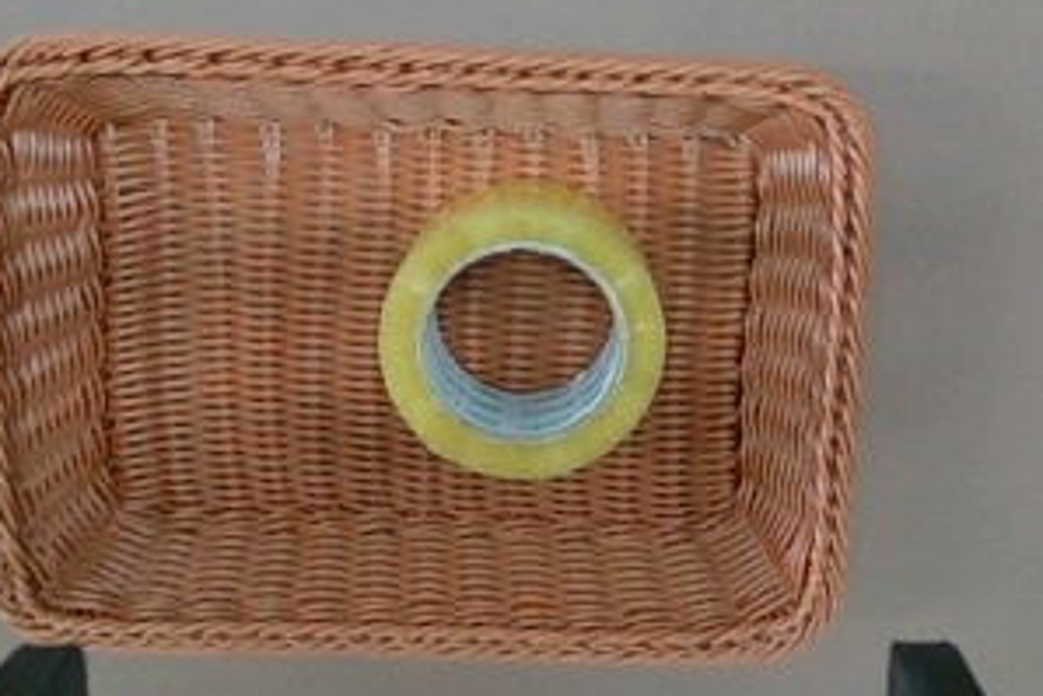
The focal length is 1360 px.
With only a small cloth at hand, which would be harder to cover completely, the brown basket at pixel (190, 215) or the tape?
the brown basket
Comparing the brown basket at pixel (190, 215) with the tape, is it an error to call the brown basket at pixel (190, 215) the larger one?
no
Because of the brown basket at pixel (190, 215), which side of the frame is the safe lane, left or right?
right
